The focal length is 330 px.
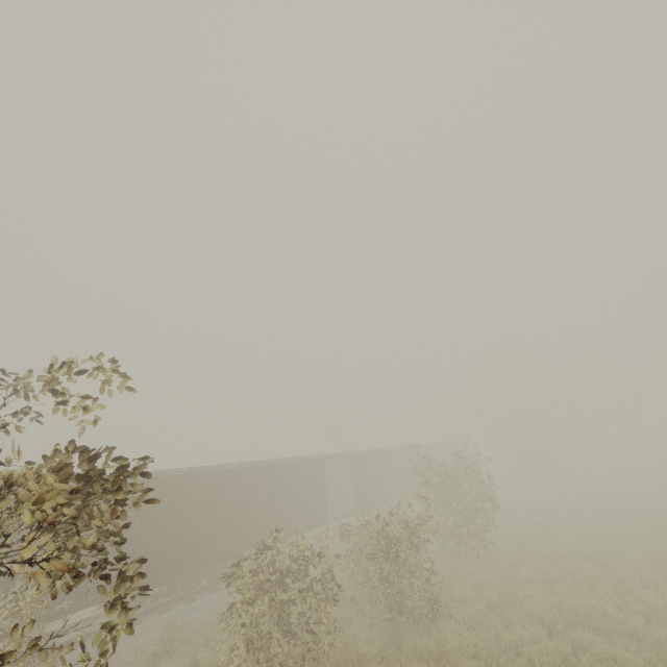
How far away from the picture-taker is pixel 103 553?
306 centimetres

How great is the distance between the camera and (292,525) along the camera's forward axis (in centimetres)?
1769

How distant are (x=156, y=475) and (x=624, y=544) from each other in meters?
21.3

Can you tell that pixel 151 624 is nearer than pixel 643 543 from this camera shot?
Yes

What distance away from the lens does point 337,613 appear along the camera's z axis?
37.2 feet

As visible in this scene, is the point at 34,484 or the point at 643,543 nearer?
the point at 34,484

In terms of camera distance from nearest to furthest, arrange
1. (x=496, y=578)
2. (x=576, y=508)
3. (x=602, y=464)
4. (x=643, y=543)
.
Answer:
1. (x=496, y=578)
2. (x=643, y=543)
3. (x=576, y=508)
4. (x=602, y=464)

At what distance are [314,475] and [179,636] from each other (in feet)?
31.9

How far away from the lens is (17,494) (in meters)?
2.93

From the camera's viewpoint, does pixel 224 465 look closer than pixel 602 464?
Yes

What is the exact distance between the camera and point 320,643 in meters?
7.54

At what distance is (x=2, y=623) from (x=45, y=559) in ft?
30.7

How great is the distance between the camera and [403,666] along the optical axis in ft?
29.0

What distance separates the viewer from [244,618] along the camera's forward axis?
24.2ft

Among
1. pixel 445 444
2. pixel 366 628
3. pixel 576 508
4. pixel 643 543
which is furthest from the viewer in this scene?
pixel 445 444

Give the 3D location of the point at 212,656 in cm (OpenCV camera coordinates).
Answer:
(-338, 898, 928)

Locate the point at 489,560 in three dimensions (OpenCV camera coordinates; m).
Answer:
(7.33, 10.66, 15.68)

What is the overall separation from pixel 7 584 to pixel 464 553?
17.6 m

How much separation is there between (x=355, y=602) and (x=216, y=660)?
5311 millimetres

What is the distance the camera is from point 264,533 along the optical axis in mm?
16266
